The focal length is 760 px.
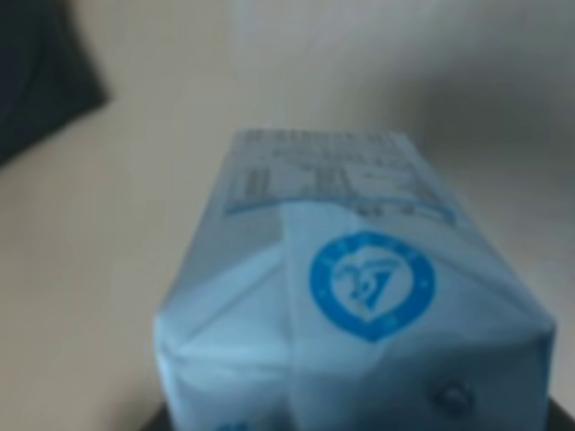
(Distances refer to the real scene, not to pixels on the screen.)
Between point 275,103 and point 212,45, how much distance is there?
43 mm

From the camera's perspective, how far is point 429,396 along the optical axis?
0.073 meters

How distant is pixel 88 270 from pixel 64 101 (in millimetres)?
82

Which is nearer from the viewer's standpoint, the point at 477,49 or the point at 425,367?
the point at 425,367

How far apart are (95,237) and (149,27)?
10.9cm

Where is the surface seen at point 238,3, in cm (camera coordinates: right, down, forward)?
(-2.4, -10.6, 38.6)

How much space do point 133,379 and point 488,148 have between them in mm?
203

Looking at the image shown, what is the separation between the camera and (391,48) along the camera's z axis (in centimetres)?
37.7

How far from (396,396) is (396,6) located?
331 mm

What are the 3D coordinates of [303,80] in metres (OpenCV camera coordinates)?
(0.008, -0.067, 0.380)

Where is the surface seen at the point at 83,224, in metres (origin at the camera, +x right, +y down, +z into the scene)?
(-0.098, 0.005, 0.374)

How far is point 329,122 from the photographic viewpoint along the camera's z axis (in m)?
0.377

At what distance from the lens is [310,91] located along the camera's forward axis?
380 millimetres

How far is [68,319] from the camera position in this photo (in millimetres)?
367

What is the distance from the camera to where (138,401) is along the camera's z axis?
0.359 m

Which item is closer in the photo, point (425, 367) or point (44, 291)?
point (425, 367)

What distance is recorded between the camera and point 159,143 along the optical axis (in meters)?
0.379

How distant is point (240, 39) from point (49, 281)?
150 millimetres

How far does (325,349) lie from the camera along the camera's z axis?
0.234 ft

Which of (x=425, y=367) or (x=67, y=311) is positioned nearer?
(x=425, y=367)

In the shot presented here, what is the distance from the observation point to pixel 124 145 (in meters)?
0.379
